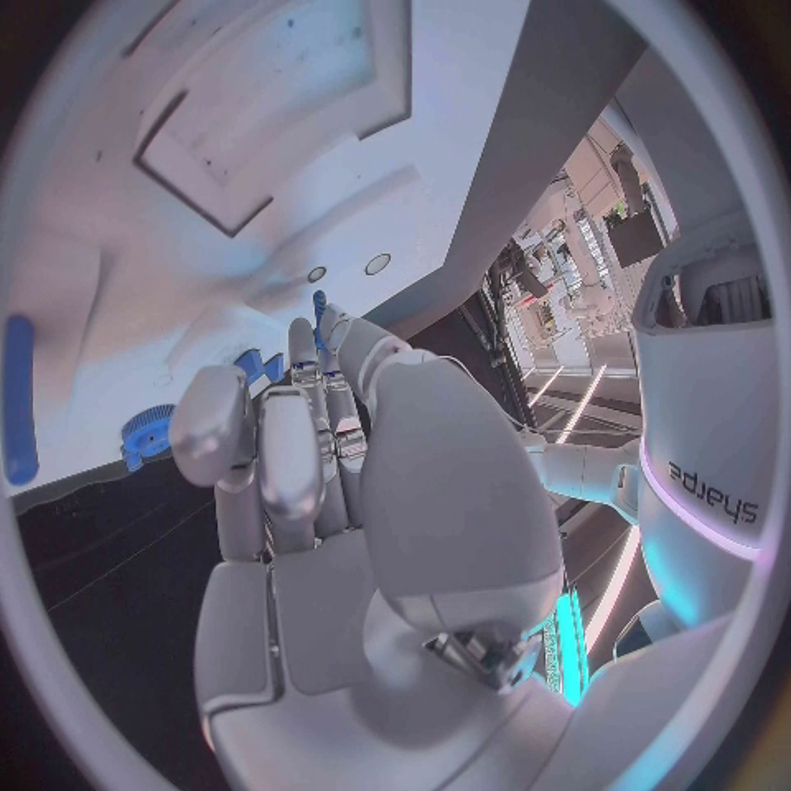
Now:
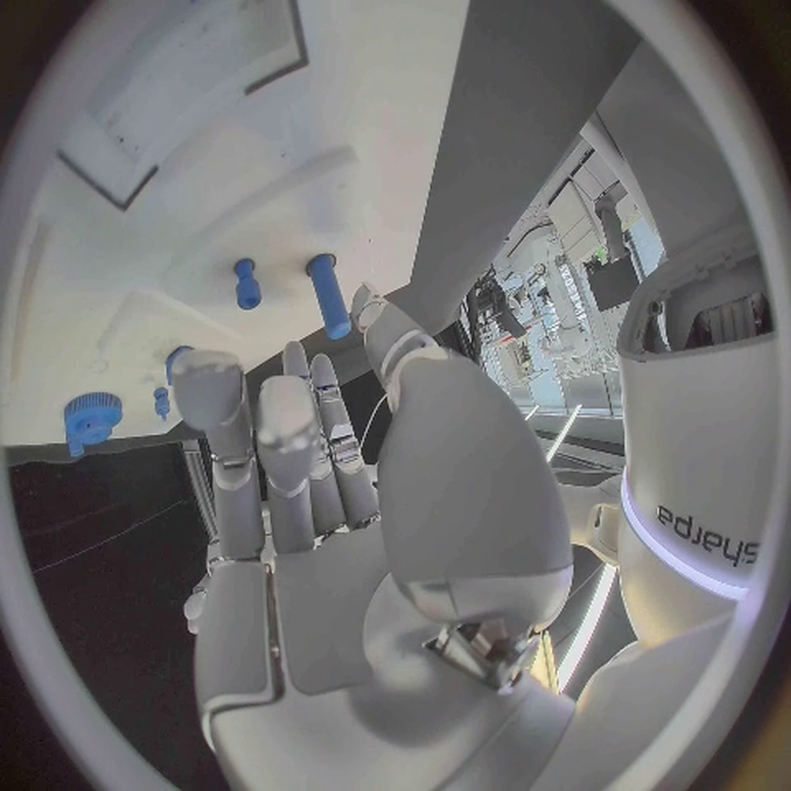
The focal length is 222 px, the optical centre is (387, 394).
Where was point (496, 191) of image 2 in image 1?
[525, 180]
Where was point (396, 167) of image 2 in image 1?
[447, 177]
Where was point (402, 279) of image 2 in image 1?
[437, 265]
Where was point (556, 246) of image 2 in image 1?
[574, 200]
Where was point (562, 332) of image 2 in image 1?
[584, 289]
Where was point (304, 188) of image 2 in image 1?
[374, 205]
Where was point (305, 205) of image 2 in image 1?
[373, 217]
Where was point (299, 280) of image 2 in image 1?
[358, 279]
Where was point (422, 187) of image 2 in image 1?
[465, 188]
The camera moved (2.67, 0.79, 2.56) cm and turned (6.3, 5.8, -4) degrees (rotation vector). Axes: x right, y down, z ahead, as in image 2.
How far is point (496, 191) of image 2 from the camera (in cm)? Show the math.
Match in image 1: (525, 180)
Lens distortion: too large to triangulate
Depth by eye ≈ 14.7 cm
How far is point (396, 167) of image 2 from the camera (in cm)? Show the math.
Match in image 1: (447, 177)
Lens distortion: too large to triangulate
Depth by eye ≈ 9.6 cm
